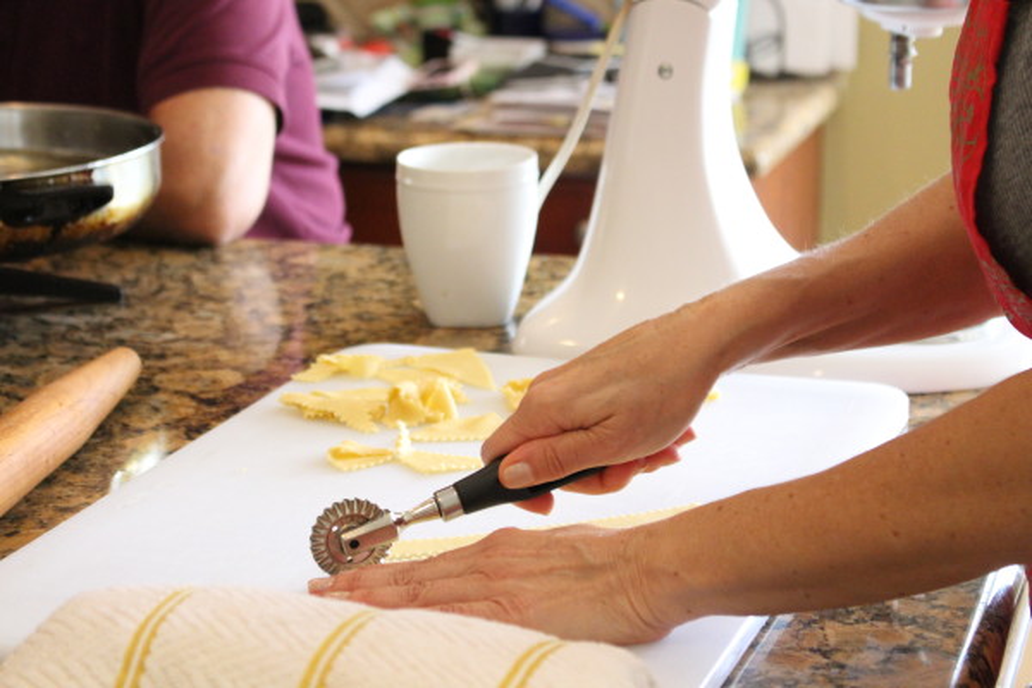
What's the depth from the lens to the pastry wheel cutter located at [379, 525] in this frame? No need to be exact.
1.0 meters

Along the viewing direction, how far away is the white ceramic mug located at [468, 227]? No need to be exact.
1.4 meters

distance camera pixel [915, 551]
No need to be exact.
0.9 meters

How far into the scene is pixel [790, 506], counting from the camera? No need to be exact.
0.9 meters

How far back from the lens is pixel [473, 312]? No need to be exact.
1.4 meters

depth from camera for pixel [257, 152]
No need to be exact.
1.8 meters

